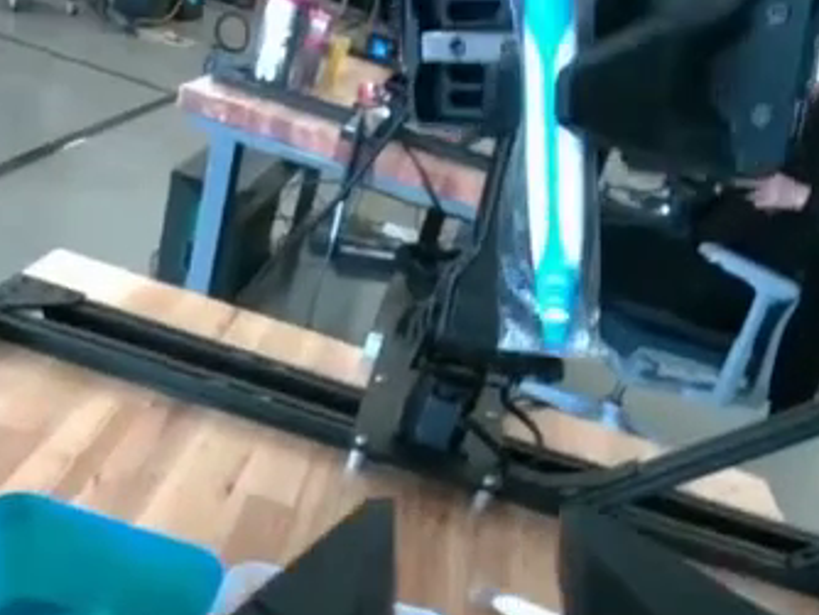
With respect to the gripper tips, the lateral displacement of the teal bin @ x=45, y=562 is 21 centimeters left.
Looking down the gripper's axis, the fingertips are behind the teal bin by 28 centimeters.
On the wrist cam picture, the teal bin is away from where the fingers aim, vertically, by 17 centimeters down.
